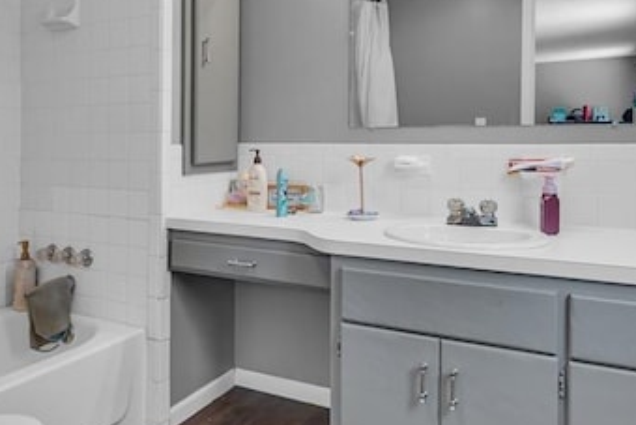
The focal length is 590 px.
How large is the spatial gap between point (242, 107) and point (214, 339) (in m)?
1.05

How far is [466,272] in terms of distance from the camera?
162 cm

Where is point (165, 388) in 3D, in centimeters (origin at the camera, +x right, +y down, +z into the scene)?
(-60, 69, 238)

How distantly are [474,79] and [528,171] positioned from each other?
41cm

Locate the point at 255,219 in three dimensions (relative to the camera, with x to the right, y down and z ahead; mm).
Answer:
(-237, 24, 2231)

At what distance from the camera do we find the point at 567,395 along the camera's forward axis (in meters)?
1.51

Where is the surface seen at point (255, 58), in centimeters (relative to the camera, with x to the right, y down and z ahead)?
(-28, -70, 262)

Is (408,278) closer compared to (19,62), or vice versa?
(408,278)

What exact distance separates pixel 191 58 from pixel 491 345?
158cm

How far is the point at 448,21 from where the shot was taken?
2210 mm

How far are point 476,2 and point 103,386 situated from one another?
1.97m

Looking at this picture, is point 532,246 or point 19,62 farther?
point 19,62

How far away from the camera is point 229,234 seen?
2.19m

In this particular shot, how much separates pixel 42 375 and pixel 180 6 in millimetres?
1447

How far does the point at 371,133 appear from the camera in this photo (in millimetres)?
2413

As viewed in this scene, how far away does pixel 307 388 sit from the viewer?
8.70 ft

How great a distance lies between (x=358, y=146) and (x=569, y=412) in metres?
1.29

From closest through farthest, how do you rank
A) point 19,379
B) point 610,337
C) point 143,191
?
point 610,337 < point 19,379 < point 143,191

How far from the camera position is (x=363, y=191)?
7.95 ft

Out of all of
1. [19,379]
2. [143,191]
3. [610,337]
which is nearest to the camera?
[610,337]

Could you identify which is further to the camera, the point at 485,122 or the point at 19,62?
the point at 19,62

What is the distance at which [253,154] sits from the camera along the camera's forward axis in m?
2.66

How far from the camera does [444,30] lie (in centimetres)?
222
